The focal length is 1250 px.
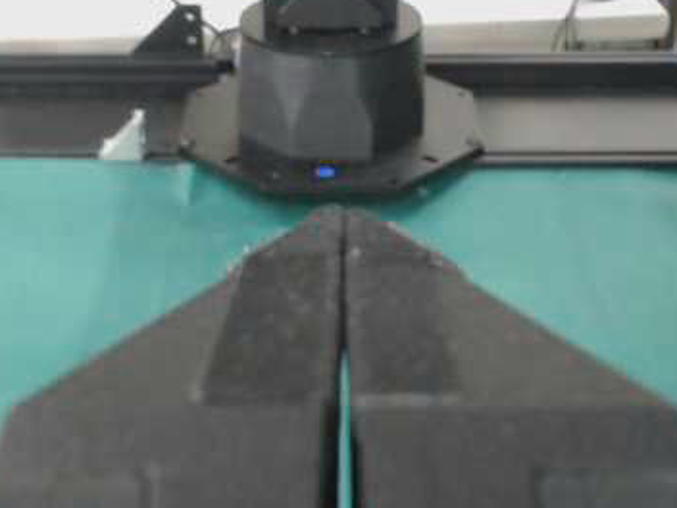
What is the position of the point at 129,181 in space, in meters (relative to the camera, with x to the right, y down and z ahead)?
(-0.134, -0.046, 0.802)

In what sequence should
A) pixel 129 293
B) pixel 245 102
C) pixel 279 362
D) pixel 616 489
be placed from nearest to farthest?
pixel 616 489 < pixel 279 362 < pixel 129 293 < pixel 245 102

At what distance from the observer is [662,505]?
81mm

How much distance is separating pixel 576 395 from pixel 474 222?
67.0 centimetres

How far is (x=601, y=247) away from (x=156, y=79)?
365mm

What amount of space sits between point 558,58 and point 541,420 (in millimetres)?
892

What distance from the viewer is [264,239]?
0.74m

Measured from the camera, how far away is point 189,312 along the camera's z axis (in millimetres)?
116

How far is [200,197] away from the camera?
0.79 metres

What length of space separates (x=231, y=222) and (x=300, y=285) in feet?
2.09

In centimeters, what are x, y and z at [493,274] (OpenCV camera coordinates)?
(8.8, 1.1, 71.3)

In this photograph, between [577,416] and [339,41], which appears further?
[339,41]

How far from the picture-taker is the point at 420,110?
820 mm

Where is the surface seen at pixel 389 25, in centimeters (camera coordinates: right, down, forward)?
(3.2, -14.2, 77.6)

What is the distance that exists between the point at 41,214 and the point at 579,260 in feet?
1.07

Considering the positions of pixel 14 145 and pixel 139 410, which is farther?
pixel 14 145

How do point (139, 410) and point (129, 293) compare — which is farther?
point (129, 293)

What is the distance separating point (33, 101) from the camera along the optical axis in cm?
91.3

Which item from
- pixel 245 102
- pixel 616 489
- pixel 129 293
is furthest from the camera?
pixel 245 102

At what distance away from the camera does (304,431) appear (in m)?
0.10

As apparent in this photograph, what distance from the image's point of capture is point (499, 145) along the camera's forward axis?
85.7 cm

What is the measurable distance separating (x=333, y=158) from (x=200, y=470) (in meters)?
0.70

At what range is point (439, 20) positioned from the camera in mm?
1094
